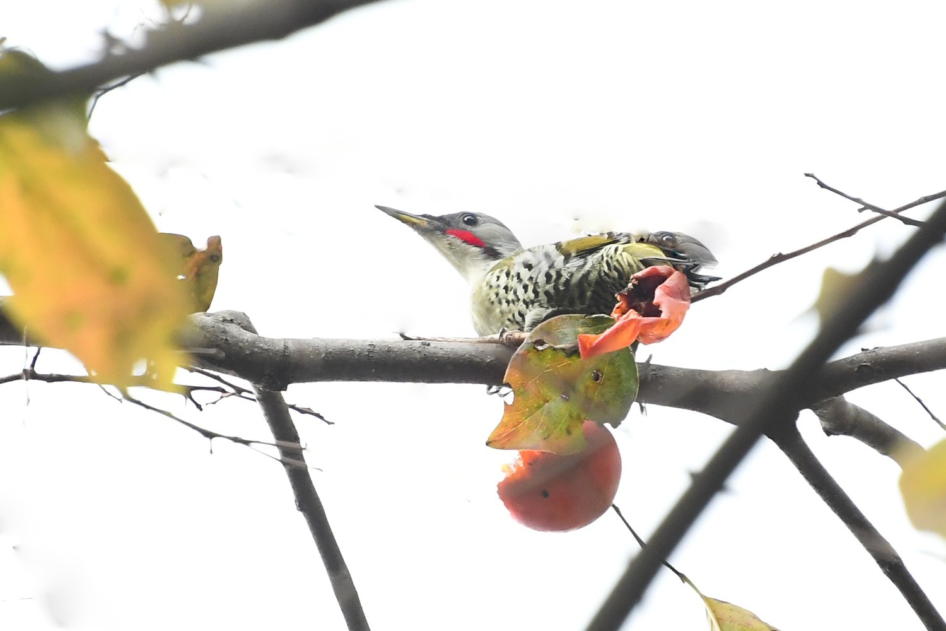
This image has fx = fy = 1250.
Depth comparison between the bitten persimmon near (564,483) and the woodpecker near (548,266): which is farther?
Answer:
The woodpecker
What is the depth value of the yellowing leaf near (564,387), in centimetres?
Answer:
Roughly 56.9 cm
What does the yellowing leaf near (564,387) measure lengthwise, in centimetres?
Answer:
Roughly 7.9 cm
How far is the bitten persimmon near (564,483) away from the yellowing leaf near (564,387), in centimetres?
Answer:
Roughly 8.1 cm
